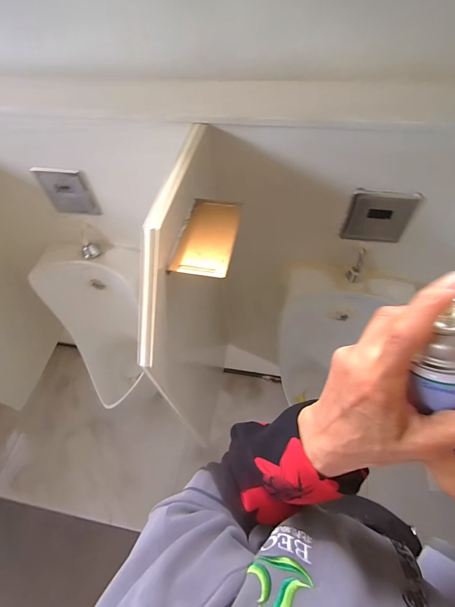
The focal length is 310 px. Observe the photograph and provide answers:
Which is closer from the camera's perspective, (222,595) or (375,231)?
(222,595)

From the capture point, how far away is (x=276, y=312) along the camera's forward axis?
987mm

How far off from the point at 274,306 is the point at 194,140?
0.57m

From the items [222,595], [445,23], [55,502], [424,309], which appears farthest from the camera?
[55,502]

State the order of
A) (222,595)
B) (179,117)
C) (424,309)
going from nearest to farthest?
(424,309) → (222,595) → (179,117)

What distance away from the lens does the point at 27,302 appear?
1.21 metres

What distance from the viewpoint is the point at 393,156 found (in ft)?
2.18

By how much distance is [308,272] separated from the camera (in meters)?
0.89

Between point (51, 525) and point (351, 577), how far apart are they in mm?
1525

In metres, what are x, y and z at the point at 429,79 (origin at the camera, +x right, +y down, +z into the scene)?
(0.370, -0.411, 0.575)

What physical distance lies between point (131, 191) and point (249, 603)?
0.94 m

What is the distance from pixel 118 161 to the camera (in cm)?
88.7

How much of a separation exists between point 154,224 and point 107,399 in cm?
94.4

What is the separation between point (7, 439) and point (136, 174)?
1.45m

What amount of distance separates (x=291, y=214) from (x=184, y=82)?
0.45m

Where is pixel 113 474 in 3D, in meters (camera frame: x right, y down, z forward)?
(-0.507, 0.761, 1.395)

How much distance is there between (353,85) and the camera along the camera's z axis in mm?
699

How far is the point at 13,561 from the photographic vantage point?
1270mm

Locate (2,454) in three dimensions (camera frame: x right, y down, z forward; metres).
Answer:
(-1.066, 0.717, 1.485)

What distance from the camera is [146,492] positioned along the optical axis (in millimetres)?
1339

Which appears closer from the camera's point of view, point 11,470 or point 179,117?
point 179,117

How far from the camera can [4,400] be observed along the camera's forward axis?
46.66 inches

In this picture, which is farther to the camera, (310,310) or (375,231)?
(310,310)
